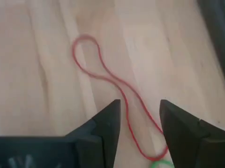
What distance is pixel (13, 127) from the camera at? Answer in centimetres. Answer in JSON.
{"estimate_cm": 15.0}
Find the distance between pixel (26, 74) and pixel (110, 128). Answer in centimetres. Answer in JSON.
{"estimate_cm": 12.1}
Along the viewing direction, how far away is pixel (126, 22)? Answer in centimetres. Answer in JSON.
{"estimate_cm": 16.5}
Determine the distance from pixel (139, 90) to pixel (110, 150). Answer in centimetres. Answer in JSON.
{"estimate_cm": 8.2}
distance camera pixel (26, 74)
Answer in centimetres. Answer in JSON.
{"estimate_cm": 15.8}
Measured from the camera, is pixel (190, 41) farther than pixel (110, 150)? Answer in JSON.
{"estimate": true}
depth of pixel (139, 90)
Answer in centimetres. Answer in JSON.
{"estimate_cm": 15.3}
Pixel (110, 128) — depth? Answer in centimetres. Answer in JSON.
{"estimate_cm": 7.8}
